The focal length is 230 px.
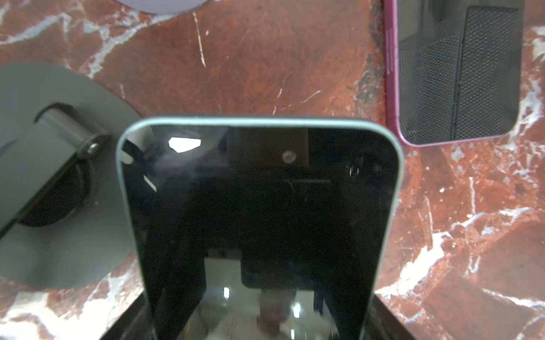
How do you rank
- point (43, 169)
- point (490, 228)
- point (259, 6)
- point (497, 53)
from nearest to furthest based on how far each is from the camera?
point (43, 169)
point (259, 6)
point (497, 53)
point (490, 228)

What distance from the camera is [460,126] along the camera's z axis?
121mm

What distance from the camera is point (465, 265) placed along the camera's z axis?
14.0 cm

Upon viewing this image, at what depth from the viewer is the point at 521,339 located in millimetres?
157

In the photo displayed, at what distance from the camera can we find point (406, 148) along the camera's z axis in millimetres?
123

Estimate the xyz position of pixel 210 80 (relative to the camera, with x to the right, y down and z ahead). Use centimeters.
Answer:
(-2.7, -3.7, 9.8)

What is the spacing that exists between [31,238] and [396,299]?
17.4 centimetres

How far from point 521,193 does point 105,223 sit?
219 mm

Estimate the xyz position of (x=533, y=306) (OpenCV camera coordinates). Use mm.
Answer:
(159, 78, 155)

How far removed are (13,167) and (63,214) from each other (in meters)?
0.02

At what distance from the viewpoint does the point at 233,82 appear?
10.1 cm

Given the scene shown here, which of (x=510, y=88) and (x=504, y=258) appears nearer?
(x=510, y=88)

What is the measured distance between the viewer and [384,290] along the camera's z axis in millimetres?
131

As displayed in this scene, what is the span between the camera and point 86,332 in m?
0.10

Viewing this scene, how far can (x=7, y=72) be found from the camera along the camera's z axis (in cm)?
8.2

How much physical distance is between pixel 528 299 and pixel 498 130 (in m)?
0.10

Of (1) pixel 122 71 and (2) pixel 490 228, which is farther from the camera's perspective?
(2) pixel 490 228

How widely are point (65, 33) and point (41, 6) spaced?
12mm

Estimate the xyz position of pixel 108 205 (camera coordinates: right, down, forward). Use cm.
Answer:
(-6.8, 1.4, 9.3)

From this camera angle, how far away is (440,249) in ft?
0.45

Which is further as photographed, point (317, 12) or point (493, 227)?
point (493, 227)

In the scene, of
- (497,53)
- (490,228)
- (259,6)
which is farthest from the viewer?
(490,228)

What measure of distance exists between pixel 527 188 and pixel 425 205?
0.221ft
